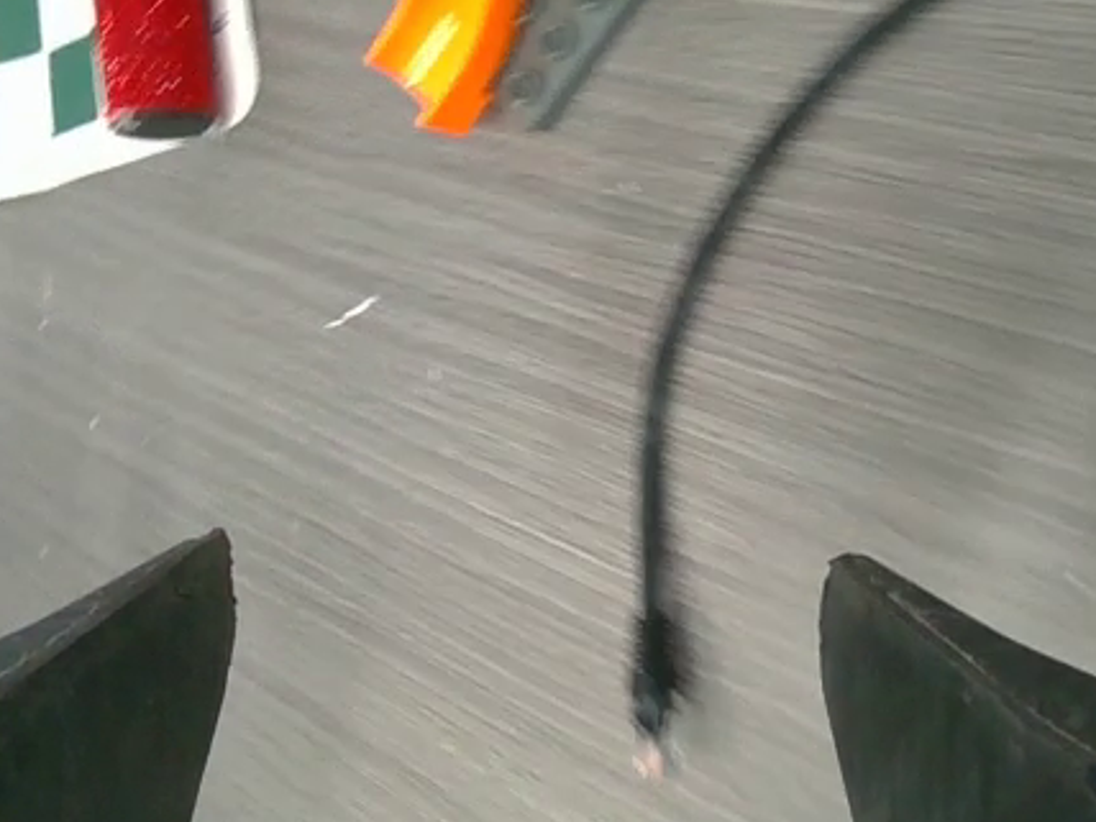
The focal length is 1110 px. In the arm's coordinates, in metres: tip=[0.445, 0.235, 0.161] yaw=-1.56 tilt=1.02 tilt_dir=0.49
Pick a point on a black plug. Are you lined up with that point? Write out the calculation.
Black plug: at (649, 695)
Going straight down, the gripper lands at: (891, 502)
Gap right in the picture ≈ -0.059 m
Gap up in the picture ≈ -0.053 m
Picture right, in the arm's axes = (cos(yaw), sin(yaw)) = (cos(-1.56), sin(-1.56)) = (0.011, -1.000)
Picture up, in the arm's axes = (-sin(yaw), cos(yaw)) = (1.000, 0.011)
Move = gap right × picture right + gap up × picture up = -0.059 × (0.011, -1.000) + (-0.053) × (1.000, 0.011) = (-0.054, 0.058) m
New position = tip + move = (0.445, 0.235) + (-0.054, 0.058) = (0.391, 0.293) m
Distance to move = √((-0.054)² + 0.058²) = 0.079 m
Lined up (within 0.02 m)? 0.079 ≥ 0.02, so no
